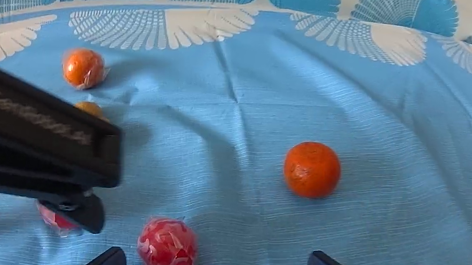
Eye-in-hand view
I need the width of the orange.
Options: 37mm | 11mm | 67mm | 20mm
37mm
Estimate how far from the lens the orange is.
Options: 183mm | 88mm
183mm
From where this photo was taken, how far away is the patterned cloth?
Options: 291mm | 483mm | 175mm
291mm
